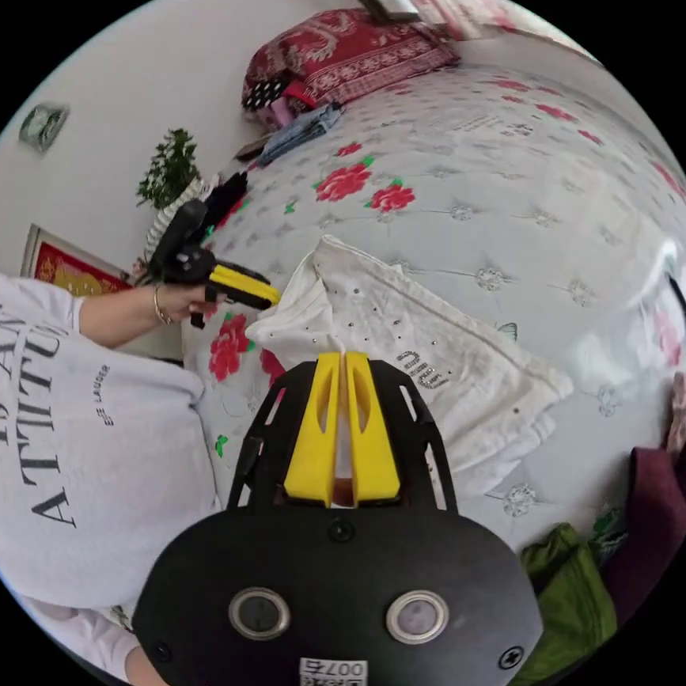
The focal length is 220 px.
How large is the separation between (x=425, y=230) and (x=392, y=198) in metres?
0.130

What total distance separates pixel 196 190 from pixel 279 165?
0.382 m

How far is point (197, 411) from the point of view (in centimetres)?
45.1

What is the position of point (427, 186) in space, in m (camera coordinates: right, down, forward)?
(0.177, -0.325, 0.381)

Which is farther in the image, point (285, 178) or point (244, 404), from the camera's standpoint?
point (285, 178)

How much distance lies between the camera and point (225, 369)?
1.472 feet

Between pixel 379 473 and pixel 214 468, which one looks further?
pixel 214 468

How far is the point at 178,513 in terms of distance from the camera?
0.863ft

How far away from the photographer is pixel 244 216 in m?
0.726

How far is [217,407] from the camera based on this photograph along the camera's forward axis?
420 millimetres

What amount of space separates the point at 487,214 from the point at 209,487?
75.7 cm

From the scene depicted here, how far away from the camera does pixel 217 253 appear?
2.340ft

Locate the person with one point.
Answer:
(70,430)

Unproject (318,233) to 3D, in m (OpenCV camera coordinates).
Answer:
(-0.053, -0.249, 0.469)

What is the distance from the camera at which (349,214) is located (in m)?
0.447

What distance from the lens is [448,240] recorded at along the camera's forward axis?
320 millimetres

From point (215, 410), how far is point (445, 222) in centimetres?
58.1

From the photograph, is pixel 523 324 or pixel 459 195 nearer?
pixel 523 324
